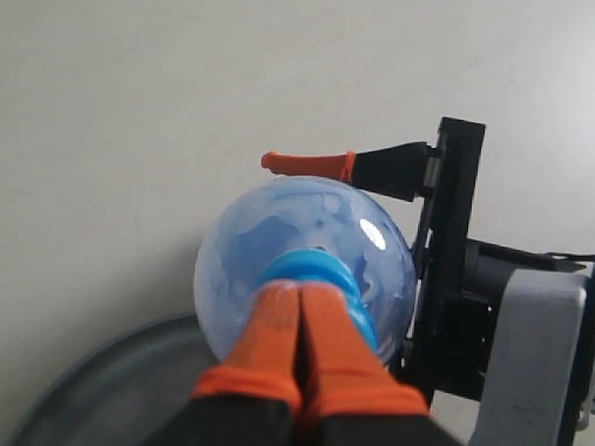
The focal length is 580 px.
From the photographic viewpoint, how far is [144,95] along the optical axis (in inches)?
16.51

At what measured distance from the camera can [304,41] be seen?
0.457 metres

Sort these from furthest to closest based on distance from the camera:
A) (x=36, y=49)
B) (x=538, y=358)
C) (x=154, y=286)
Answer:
(x=36, y=49), (x=154, y=286), (x=538, y=358)

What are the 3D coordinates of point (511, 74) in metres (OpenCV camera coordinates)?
(0.180, -0.125, 0.480)

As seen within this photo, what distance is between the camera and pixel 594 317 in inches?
7.52

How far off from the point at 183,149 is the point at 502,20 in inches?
11.90

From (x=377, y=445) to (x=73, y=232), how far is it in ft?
1.144

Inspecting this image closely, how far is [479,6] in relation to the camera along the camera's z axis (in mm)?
498

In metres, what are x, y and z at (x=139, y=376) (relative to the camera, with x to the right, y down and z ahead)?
(-0.094, 0.091, 0.355)

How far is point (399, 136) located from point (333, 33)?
104 mm

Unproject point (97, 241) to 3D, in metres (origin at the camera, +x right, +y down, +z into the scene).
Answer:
(-0.130, 0.012, 0.381)

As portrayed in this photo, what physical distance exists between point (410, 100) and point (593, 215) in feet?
0.542

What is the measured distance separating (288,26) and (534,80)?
0.212 metres

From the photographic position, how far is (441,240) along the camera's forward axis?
0.813 ft

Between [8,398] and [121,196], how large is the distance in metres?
0.136

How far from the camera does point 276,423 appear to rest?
73 mm

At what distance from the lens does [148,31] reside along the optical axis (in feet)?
1.432

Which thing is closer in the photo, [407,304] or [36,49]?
[407,304]

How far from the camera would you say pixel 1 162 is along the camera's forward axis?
387mm

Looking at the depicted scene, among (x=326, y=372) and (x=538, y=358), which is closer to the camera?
(x=326, y=372)

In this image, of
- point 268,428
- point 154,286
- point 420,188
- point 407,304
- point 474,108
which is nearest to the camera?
point 268,428

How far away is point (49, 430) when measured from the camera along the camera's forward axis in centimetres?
33.7
